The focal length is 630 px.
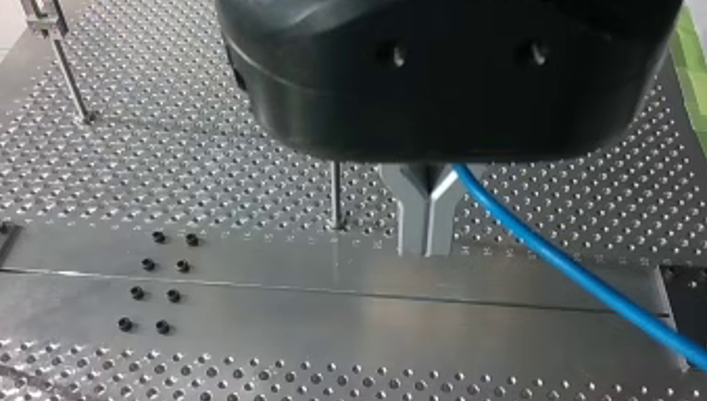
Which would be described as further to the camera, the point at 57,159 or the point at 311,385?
the point at 57,159

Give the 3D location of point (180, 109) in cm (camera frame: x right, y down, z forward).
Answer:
(-18.9, -9.9, 70.0)

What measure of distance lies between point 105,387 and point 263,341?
12.1 cm

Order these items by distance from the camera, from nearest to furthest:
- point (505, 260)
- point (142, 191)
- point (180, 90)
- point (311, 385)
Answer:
point (311, 385) < point (505, 260) < point (142, 191) < point (180, 90)

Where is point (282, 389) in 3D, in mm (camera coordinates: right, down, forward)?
(-54, 144, 486)

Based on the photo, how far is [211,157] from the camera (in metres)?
0.651

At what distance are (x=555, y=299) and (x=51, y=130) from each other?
0.532m

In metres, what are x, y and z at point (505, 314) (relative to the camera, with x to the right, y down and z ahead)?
(0.128, 0.095, 0.529)

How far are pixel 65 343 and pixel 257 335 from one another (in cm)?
15.0

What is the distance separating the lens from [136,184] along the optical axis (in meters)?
0.626

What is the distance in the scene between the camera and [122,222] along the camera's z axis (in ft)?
1.950

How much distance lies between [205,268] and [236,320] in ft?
0.203

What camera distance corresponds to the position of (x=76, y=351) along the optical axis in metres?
0.507

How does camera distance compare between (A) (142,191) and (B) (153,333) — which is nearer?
(B) (153,333)

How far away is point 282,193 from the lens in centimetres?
62.0

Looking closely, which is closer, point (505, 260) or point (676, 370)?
point (676, 370)

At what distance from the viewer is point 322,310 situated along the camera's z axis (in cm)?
53.2

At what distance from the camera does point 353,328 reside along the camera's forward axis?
0.520m

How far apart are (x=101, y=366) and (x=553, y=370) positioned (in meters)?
0.352

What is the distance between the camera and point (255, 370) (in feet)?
1.626

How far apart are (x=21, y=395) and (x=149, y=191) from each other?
0.213 metres

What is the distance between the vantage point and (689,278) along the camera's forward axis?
0.546m

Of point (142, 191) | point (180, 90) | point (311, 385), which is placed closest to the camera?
point (311, 385)
